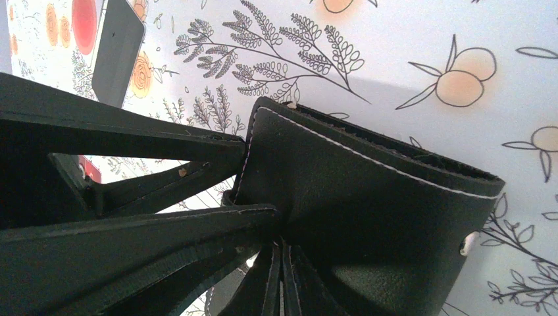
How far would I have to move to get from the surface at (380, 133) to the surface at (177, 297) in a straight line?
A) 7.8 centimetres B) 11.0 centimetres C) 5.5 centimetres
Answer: A
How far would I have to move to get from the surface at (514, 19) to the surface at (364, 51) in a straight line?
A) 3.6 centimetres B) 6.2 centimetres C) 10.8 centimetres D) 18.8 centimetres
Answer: A
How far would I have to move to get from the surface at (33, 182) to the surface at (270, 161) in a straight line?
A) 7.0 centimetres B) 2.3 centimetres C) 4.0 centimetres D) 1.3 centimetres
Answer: A
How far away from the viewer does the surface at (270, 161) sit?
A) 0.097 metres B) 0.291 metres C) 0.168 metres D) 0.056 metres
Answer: A
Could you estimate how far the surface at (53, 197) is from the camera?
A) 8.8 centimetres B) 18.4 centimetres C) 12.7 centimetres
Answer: A
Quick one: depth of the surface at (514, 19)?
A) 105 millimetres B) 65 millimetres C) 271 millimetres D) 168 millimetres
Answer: B
